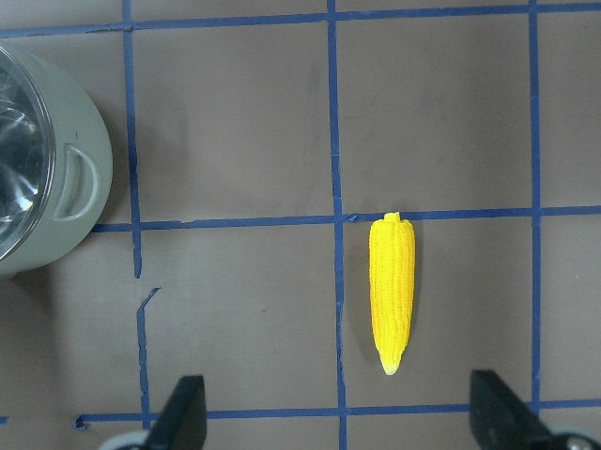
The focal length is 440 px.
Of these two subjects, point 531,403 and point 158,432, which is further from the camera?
point 531,403

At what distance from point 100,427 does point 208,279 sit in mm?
231

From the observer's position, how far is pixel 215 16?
1.678 feet

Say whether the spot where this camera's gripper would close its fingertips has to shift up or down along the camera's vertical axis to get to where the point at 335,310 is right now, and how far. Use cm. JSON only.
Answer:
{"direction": "down", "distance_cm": 4.5}

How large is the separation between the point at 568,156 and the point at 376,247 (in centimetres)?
25.5

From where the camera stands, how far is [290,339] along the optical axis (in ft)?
1.747

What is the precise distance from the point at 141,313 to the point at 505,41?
542mm

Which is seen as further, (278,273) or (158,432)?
(278,273)

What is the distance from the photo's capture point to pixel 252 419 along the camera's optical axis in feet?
1.768

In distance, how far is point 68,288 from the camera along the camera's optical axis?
1.746ft

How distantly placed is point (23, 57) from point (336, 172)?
0.336 meters

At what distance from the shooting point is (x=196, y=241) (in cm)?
52.7

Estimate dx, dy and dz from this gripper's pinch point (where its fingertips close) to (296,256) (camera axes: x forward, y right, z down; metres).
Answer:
(0.366, -0.019, -0.022)

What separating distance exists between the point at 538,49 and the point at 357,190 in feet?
0.879

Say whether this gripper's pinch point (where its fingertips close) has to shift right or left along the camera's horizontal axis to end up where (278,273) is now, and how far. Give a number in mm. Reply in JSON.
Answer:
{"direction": "left", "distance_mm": 41}

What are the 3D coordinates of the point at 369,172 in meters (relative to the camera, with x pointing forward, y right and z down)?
(0.519, 0.081, -0.065)

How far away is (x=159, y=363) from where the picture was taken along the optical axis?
536mm

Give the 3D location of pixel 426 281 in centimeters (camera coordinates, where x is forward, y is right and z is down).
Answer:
(52.6, 15.1, 6.7)

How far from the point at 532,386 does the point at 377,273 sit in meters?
0.244

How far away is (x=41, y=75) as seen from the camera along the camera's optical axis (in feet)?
1.345

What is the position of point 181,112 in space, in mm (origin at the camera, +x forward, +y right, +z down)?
(518, -143, -135)

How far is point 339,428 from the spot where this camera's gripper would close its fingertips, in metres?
0.425

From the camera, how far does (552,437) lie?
110 mm

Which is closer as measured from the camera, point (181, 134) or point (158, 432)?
point (158, 432)

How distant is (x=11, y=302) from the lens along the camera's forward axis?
0.534m
